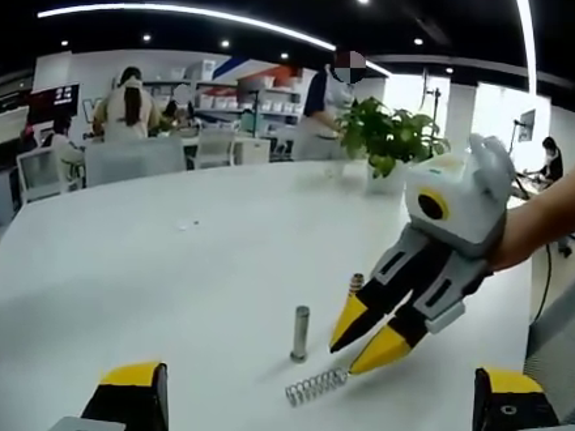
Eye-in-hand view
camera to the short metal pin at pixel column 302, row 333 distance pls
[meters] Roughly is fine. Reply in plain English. The z-distance from the camera to the short metal pin at pixel column 302, row 333 is 0.22 m.
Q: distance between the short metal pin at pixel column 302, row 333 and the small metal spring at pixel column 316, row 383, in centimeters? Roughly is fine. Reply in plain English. The straight-line distance between the short metal pin at pixel column 302, row 333 and the small metal spring at pixel column 316, row 383 is 5 cm.
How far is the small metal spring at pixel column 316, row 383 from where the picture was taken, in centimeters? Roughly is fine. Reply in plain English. The depth of the small metal spring at pixel column 316, row 383 is 20 cm.
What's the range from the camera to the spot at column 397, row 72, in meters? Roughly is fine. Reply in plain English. Along the camera's viewing axis, the spot at column 397, row 72 is 5.09 m out.
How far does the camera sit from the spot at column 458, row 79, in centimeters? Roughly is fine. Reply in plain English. From where the picture was taken, the spot at column 458, row 79 is about 424 cm away.
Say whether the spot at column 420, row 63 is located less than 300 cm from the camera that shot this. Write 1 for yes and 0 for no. 0
